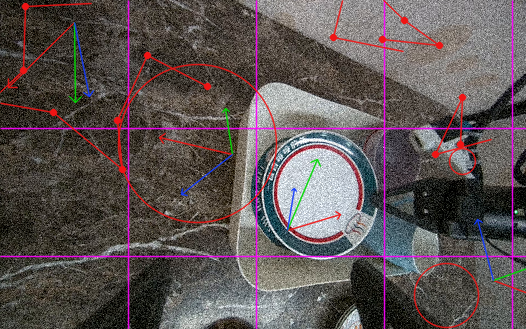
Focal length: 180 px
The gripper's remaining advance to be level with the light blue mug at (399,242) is 15.4cm.
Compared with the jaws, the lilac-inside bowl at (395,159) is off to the right.
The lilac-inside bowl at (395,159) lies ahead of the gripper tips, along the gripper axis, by 27.1cm.
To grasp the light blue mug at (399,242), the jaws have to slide right.
